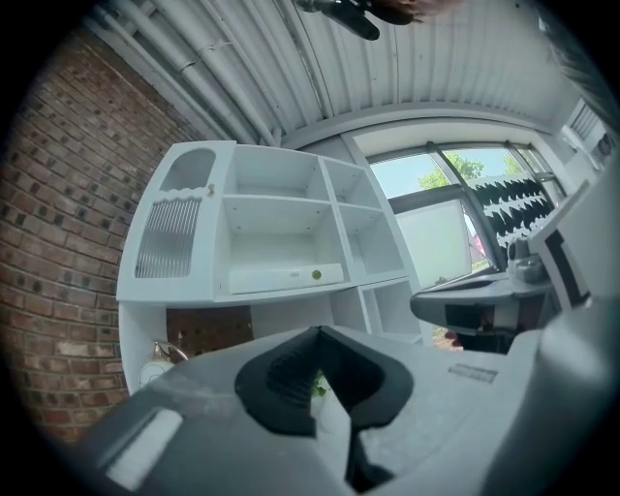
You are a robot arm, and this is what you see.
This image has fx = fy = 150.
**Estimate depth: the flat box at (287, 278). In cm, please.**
approx. 37.0 centimetres

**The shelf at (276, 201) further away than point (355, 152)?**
no

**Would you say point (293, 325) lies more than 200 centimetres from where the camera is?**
no

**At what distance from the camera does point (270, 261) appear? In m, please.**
approx. 0.623 metres

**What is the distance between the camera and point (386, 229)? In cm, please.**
approx. 63.2 centimetres

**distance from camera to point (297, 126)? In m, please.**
approx. 1.280 metres

